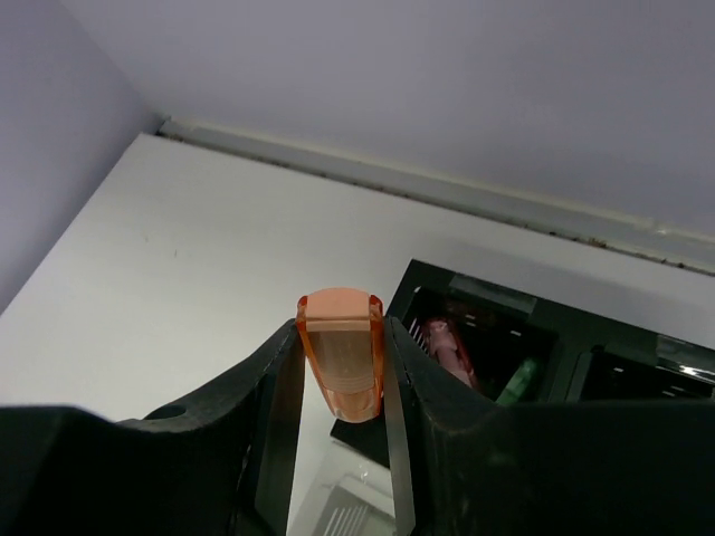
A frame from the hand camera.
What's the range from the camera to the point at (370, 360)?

143 millimeters.

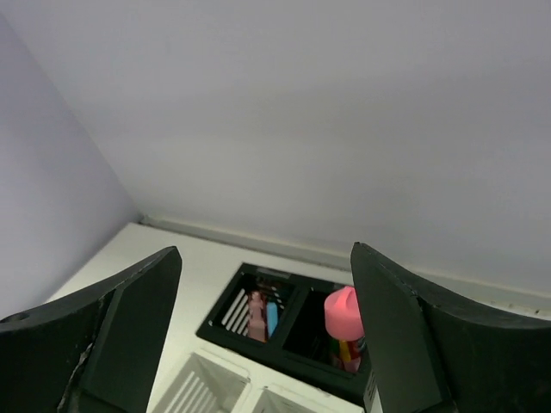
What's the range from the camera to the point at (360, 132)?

420 millimeters.

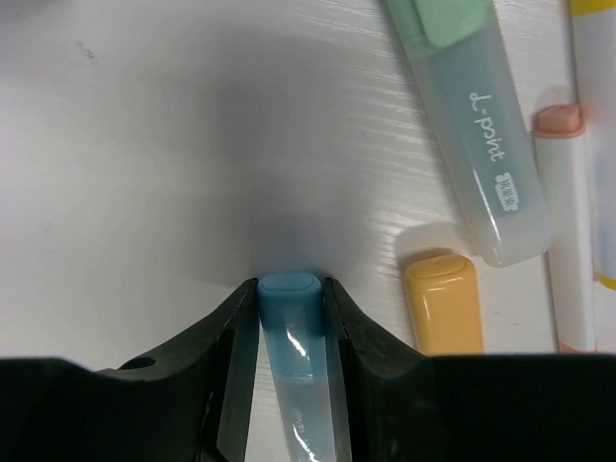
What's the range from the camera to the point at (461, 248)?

140 millimeters.

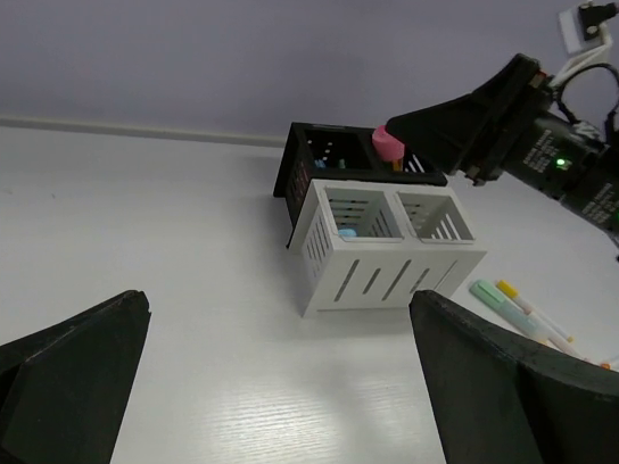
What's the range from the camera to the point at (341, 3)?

642 millimeters.

